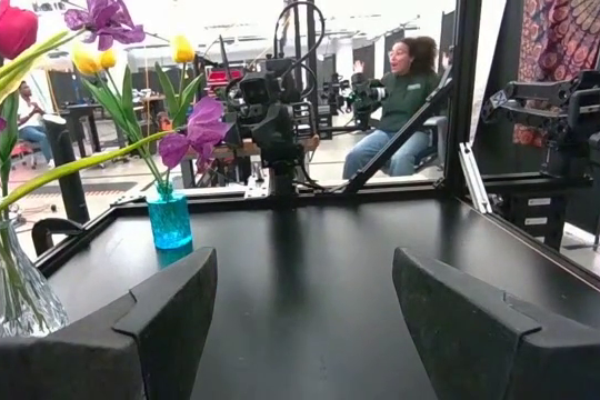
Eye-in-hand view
Judging from the image, the blue vase at (169, 218) is about 114 mm long.
The real width of the blue vase at (169, 218) is roughly 62 mm.
The blue vase at (169, 218) is at a depth of 586 mm.
